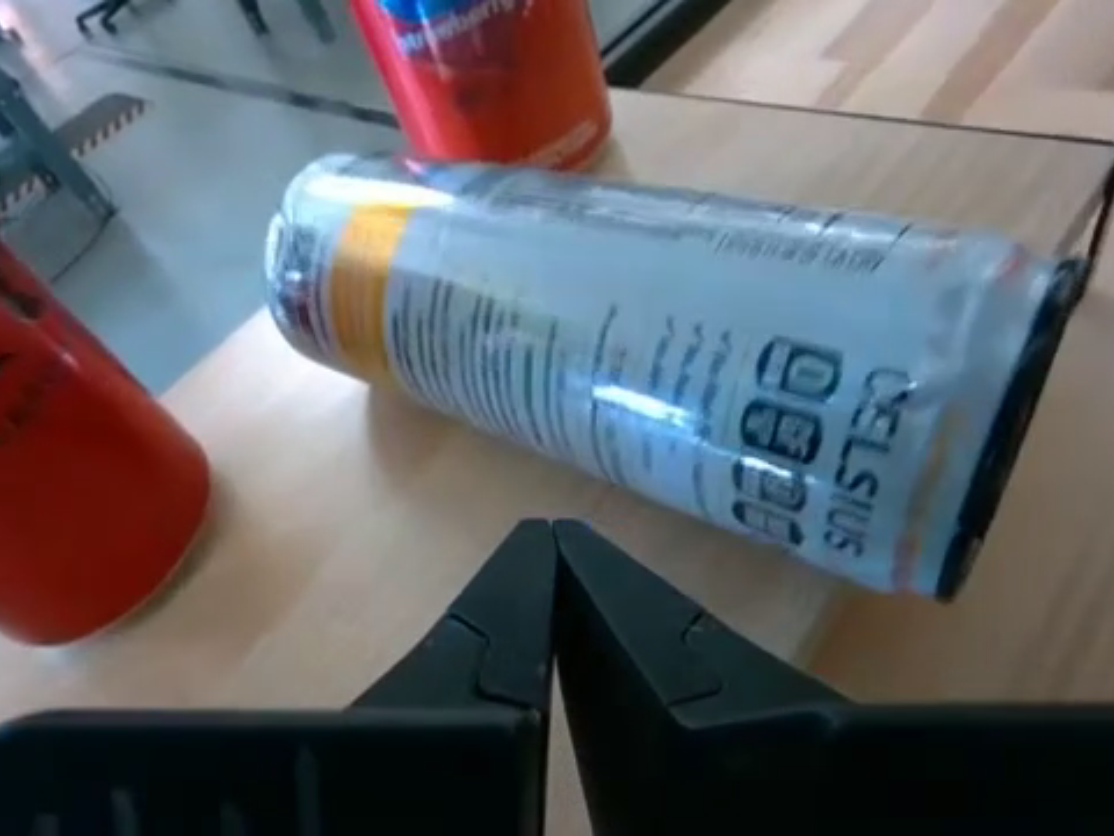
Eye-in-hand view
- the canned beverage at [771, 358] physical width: 0.053 metres
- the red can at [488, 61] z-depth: 0.201 metres
